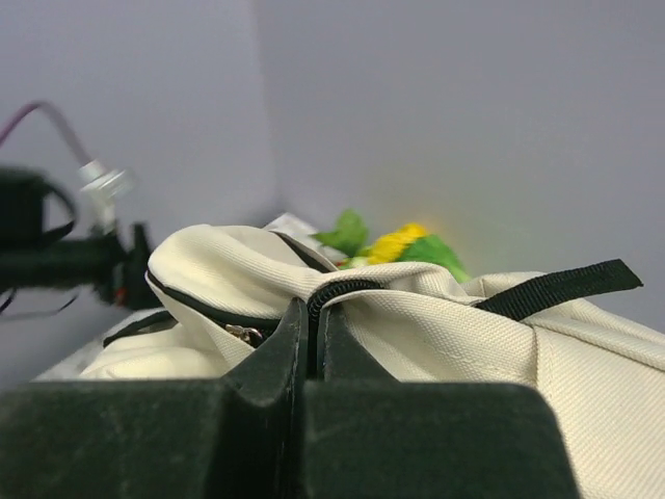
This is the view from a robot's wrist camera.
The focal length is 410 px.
beige cloth in frame ... yes
closer to camera (the spot at [373, 313] vs the spot at [425, 252]) ... the spot at [373, 313]
straight-line distance the spot at [83, 346] to the spot at [299, 232] ... 47.8 centimeters
